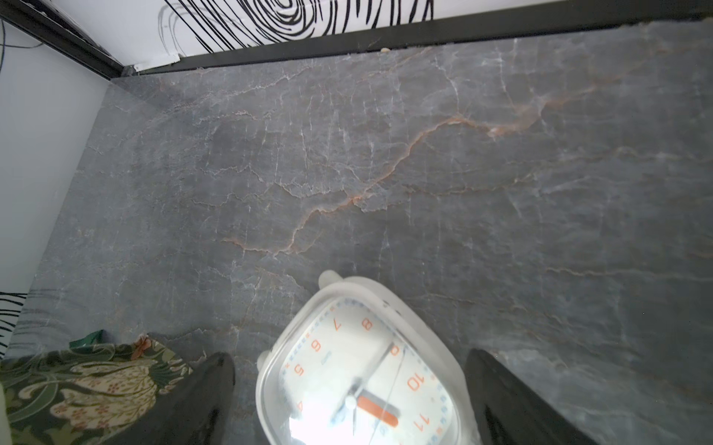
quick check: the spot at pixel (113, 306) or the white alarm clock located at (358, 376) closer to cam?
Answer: Going with the white alarm clock located at (358, 376).
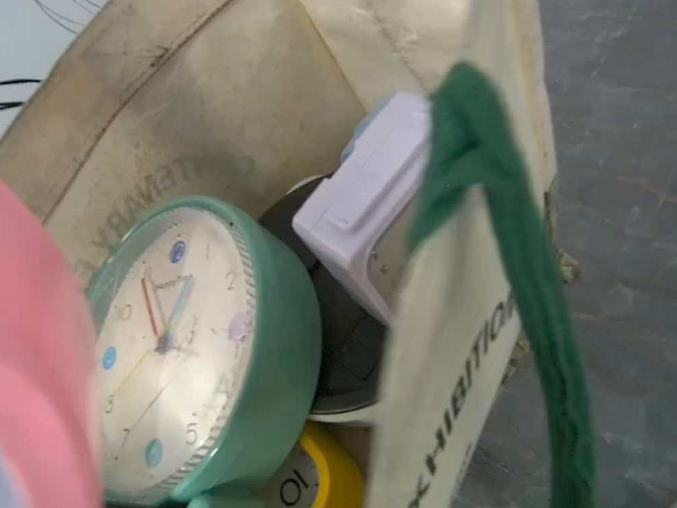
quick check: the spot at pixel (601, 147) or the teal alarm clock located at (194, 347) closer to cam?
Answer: Going with the teal alarm clock located at (194, 347).
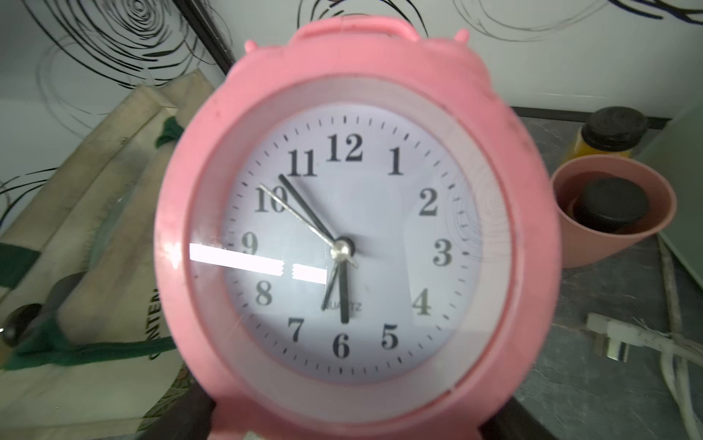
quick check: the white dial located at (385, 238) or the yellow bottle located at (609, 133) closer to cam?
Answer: Going with the white dial.
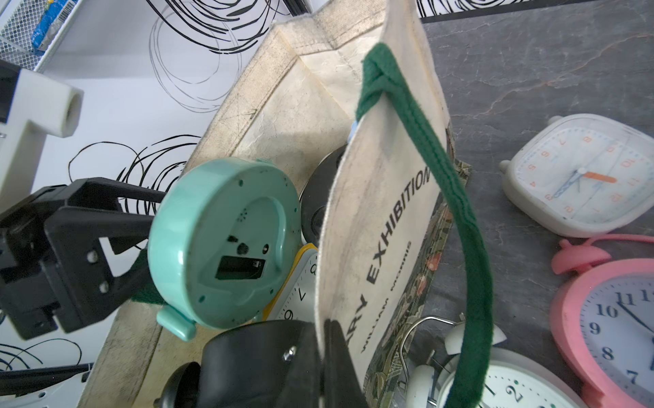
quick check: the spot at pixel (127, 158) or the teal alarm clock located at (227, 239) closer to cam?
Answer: Going with the teal alarm clock located at (227, 239).
